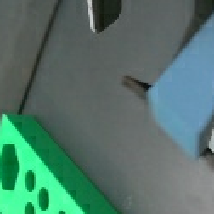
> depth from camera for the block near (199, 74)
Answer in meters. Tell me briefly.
Looks like 0.202 m.
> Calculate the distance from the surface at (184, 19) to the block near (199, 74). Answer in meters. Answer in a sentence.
My estimate is 0.104 m.
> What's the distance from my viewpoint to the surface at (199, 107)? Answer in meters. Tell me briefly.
Estimated at 0.189 m.
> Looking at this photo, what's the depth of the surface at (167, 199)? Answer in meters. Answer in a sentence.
That's 0.287 m.
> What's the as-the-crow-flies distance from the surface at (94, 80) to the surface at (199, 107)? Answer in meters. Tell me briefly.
~0.200 m
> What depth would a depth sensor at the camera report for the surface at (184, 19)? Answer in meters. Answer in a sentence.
The surface at (184, 19) sits about 0.290 m away.
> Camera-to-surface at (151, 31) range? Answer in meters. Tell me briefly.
Around 0.315 m.
